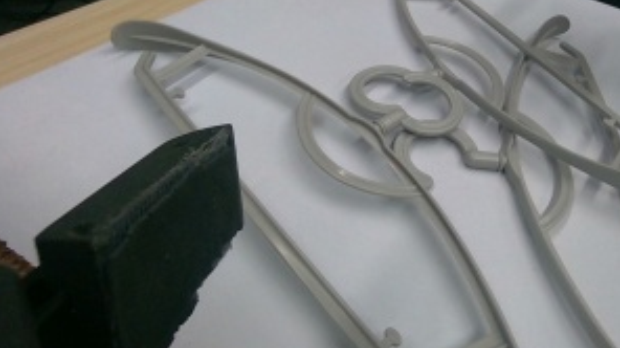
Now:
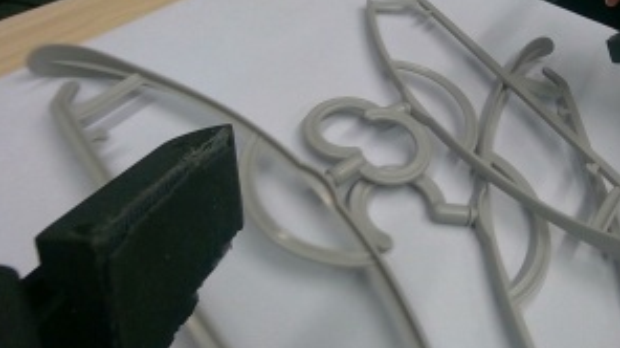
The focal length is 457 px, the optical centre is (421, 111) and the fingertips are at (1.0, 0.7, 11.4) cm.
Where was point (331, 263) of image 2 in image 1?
[385, 193]
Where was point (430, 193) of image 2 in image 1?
[464, 143]
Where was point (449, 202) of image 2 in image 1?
[481, 150]
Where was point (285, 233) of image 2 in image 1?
[344, 171]
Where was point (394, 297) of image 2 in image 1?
[440, 221]
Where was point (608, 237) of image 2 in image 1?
out of view
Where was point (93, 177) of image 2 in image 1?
[178, 126]
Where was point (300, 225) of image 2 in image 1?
[355, 165]
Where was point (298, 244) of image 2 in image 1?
[355, 179]
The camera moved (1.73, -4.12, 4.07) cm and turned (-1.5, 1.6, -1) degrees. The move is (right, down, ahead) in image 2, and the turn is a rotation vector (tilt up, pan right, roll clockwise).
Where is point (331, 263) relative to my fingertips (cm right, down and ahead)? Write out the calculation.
Match in image 1: (385, 193)
Lens distortion: small
Without the rotation = (385, 193) rotated by (1.5, -1.6, 1) degrees = (371, 180)
Disparity in y = 180 - 263 = -83 px
Pixels from centre = 180 - 111 = 69 px
Depth = (focal length * move down - pixels from centre * move ahead) / disparity = (457 * (-4.12) - 69 * 4.07) / (-83) = (-1882.84 - 280.83) / (-83) = -2163.67 / (-83) = 26.1 cm
Right of the camera = (x - centre x) * depth / focal length = (331 - 421) * 26.1 / 457 = -5.1 cm
Down from the camera = (y - centre y) * depth / focal length = (263 - 111) * 26.1 / 457 = 8.7 cm
From the fingertips = (right, down, depth) - fingertips = (-5.1, 8.7, 26.1) - (1.0, 0.7, 11.4) = (-6.1, 8.0, 14.7) cm
Is that point where the fingertips would close? no
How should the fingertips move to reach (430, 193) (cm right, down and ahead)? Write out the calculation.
Match in image 1: (464, 143)
Lens distortion: small
Without the rotation = (464, 143) rotated by (1.5, -1.6, 1) degrees = (451, 132)
Disparity in y = 132 - 193 = -61 px
Pixels from centre = 132 - 111 = 21 px
Depth = (focal length * move down - pixels from centre * move ahead) / disparity = (457 * (-4.12) - 21 * 4.07) / (-61) = (-1882.84 - 85.47) / (-61) = -1968.31 / (-61) = 32.3 cm
Right of the camera = (x - centre x) * depth / focal length = (430 - 421) * 32.3 / 457 = 0.6 cm
Down from the camera = (y - centre y) * depth / focal length = (193 - 111) * 32.3 / 457 = 5.8 cm
From the fingertips = (right, down, depth) - fingertips = (0.6, 5.8, 32.3) - (1.0, 0.7, 11.4) = (-0.4, 5.1, 20.9) cm
Is that point where the fingertips would close? no
